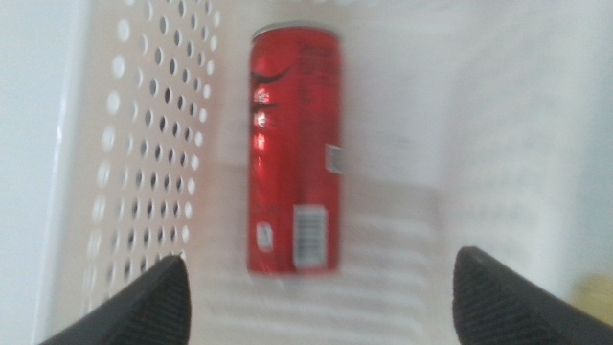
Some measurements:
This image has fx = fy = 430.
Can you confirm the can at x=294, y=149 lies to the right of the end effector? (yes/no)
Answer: No
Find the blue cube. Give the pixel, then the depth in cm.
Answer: Not in frame
